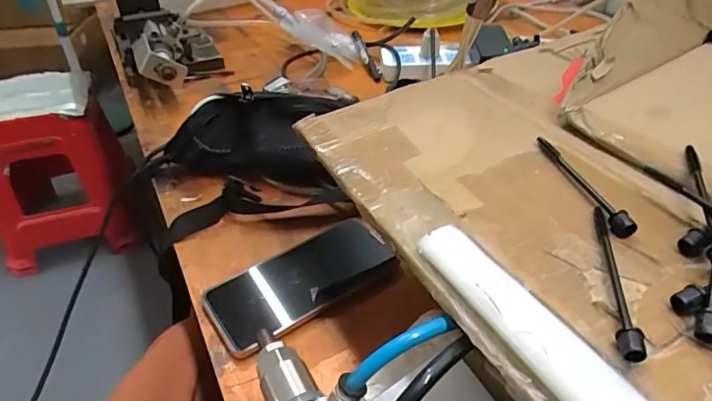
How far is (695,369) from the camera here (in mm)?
201

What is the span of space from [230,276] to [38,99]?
4.201 feet

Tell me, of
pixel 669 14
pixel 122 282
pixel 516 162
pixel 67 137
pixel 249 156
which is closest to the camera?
pixel 516 162

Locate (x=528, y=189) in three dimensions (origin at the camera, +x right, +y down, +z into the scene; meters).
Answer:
(0.108, -0.007, 0.300)

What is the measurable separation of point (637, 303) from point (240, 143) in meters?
0.41

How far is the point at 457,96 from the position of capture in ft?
1.31

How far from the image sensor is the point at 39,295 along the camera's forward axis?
5.694 ft

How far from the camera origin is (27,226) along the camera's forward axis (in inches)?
56.01

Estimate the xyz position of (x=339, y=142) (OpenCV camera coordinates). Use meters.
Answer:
(-0.012, -0.044, 0.364)

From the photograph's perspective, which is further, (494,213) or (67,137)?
(67,137)

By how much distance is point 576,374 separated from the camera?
0.19 m

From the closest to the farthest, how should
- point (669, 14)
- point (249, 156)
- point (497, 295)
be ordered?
1. point (497, 295)
2. point (669, 14)
3. point (249, 156)

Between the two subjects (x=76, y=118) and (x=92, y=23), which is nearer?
(x=76, y=118)

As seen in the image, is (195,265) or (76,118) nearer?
(195,265)

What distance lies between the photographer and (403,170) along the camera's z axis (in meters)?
0.33

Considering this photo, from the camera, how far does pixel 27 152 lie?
52.07 inches

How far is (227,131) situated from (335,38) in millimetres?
316

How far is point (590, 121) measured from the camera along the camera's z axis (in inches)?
13.29

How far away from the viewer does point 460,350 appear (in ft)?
0.74

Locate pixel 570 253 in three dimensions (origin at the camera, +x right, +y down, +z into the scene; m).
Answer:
(0.115, 0.028, 0.255)

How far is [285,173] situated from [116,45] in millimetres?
513

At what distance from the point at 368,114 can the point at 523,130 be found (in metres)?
0.12

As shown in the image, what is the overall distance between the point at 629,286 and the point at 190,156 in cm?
45.6
